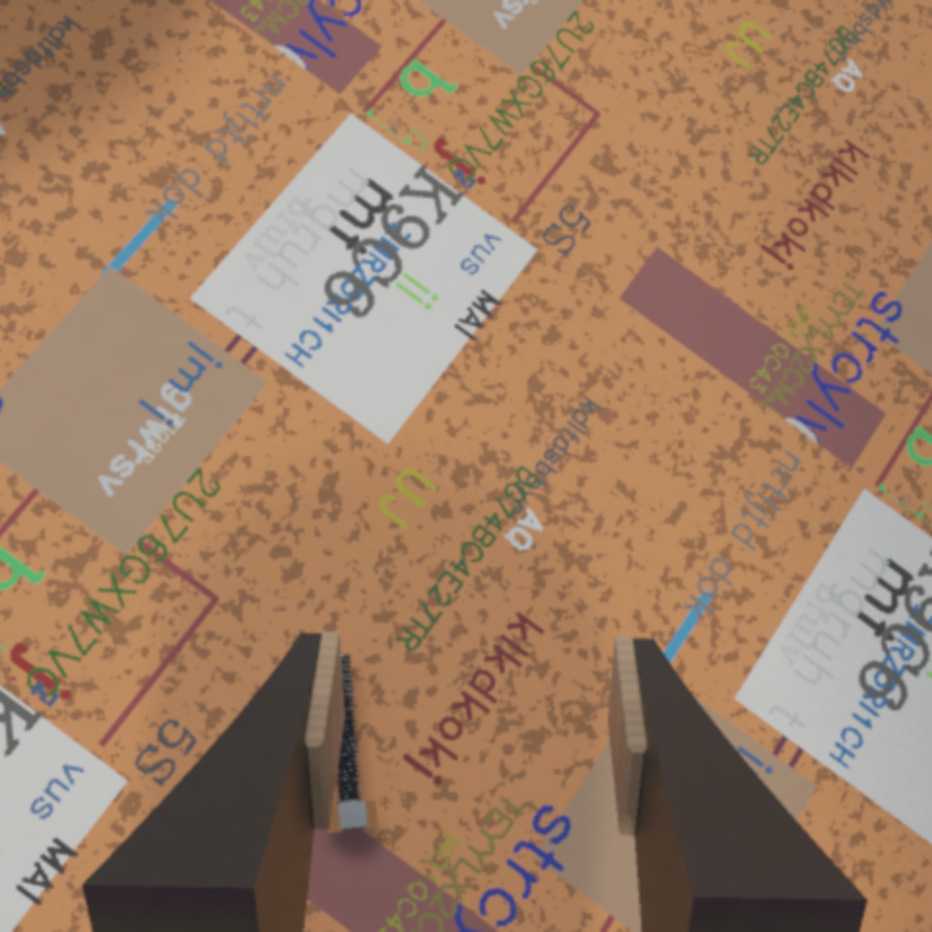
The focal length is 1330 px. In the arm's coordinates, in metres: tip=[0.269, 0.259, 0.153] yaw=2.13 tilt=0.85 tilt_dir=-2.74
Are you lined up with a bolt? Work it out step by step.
Bolt: pixel (348, 777)
Where the gripper would land, going straight down: (369, 741)
Gap right in the picture ~ -0.005 m
Gap up in the picture ~ -0.008 m
Picture right, in the arm's axes = (cos(yaw), sin(yaw)) = (cos(2.13), sin(2.13)) = (-0.531, 0.848)
Picture up, in the arm's axes = (-sin(yaw), cos(yaw)) = (-0.848, -0.531)
Move = gap right * picture right + gap up * picture up = -0.005 * (-0.531, 0.848) + (-0.008) * (-0.848, -0.531) = (0.009, 0.000) m
Target = tip + move = (0.269, 0.259) + (0.009, 0.000) = (0.278, 0.259) m
Length of the move = sqrt(0.009**2 + 0.000**2) = 0.009 m
Lined up (within 0.02 m)? 0.009 < 0.02, so yes
